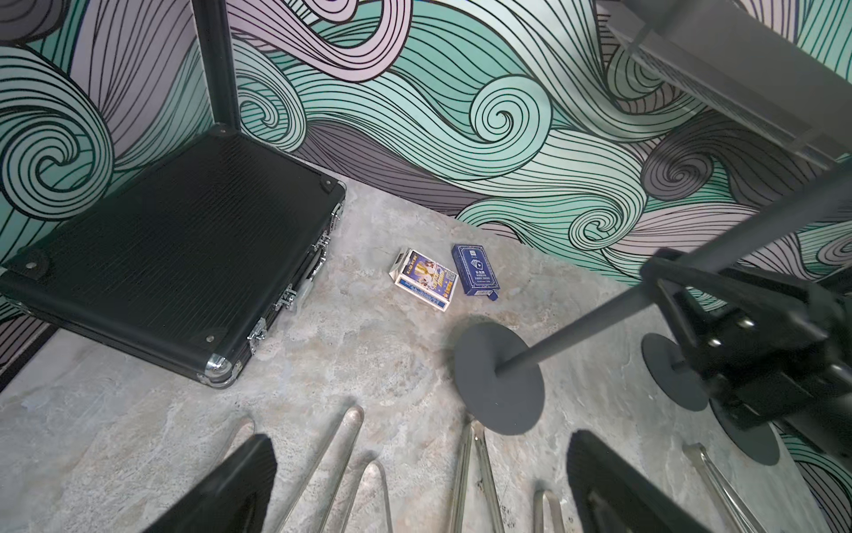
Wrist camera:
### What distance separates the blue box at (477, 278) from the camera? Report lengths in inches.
Roughly 20.1 inches.

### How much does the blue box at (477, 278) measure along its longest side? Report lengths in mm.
Probably 93 millimeters.

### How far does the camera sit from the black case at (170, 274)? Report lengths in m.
Approximately 0.314 meters.

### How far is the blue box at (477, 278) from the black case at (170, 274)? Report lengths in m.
Just about 0.412 meters.

